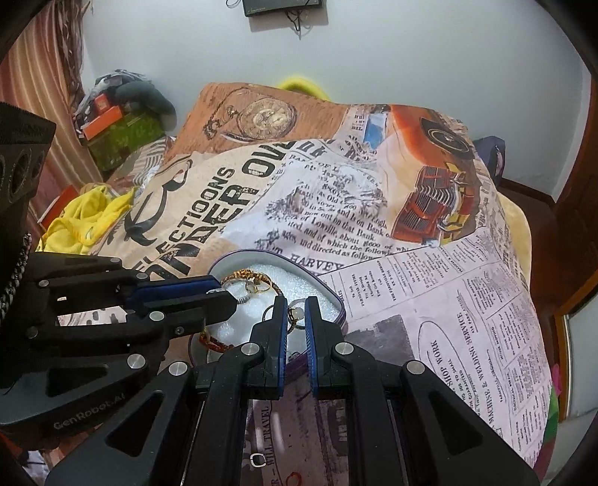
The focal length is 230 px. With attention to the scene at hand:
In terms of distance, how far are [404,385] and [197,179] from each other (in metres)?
0.292

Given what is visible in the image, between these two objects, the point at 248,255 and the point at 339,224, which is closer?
the point at 248,255

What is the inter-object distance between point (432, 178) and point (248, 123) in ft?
1.241

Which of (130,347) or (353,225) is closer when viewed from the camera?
(130,347)

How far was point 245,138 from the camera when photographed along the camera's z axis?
1.406ft

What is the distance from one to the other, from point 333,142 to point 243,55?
1.141 metres

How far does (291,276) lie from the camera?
0.523 ft

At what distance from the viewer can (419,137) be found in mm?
406

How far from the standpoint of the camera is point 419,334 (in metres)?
0.136

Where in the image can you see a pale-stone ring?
(295, 312)

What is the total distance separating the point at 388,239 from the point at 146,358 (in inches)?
8.38

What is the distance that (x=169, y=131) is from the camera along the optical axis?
55.83 inches

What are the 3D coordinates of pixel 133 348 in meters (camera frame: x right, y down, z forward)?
(-0.061, 0.039, 0.068)

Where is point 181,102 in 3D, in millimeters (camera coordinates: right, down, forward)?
(-754, -995, 1225)

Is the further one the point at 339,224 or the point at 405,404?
the point at 339,224

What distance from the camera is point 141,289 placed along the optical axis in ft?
0.339

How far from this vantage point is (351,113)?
0.554 m

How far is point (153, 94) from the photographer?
3.513 ft
